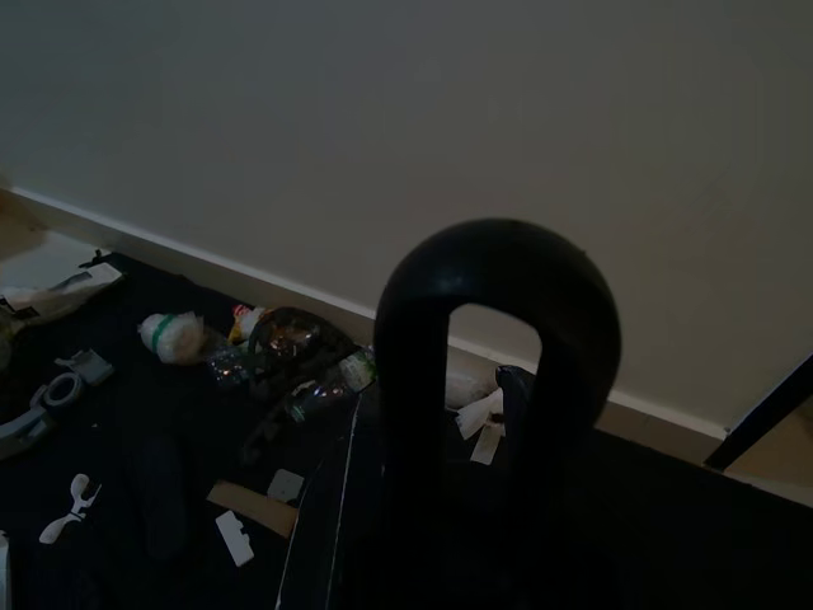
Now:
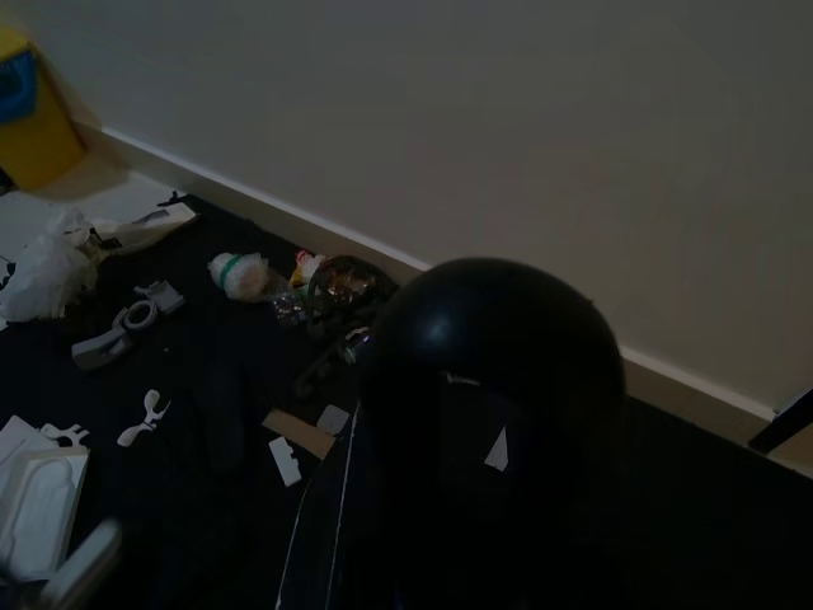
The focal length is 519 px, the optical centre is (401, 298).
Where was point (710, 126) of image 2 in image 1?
[637, 160]
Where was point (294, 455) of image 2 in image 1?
[244, 530]
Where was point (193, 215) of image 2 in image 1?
[119, 275]
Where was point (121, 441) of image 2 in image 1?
[44, 538]
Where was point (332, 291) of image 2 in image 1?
[274, 345]
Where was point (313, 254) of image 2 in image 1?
[251, 308]
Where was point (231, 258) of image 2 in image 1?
[163, 319]
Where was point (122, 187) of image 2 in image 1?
[38, 250]
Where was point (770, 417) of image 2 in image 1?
[722, 436]
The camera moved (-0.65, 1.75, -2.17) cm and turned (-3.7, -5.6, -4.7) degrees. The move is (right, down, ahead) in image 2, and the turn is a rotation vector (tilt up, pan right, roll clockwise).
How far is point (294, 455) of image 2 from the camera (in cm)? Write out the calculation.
Same point in image 1: (244, 530)
Lens distortion: small
With the camera's turn undone = (244, 530) rotated by (3.7, 5.6, 4.7) degrees = (285, 475)
Shift in y = 475 - 455 = 20 px
Pixels from centre = 475 - 298 = 177 px
Depth = (focal length * move down - pixels from centre * move ahead) / shift = (519 * 1.75 - 177 * (-2.17)) / 20 = (908.25 - (-384.09)) / 20 = 1292.34 / 20 = 64.6 cm
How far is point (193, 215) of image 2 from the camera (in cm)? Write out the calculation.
Same point in image 1: (119, 275)
Lens distortion: small
With the camera's turn undone = (119, 275) rotated by (3.7, 5.6, 4.7) degrees = (184, 223)
Shift in x = 184 - 193 = -9 px, too small to triangulate
Estimated depth ~ 91.0 cm
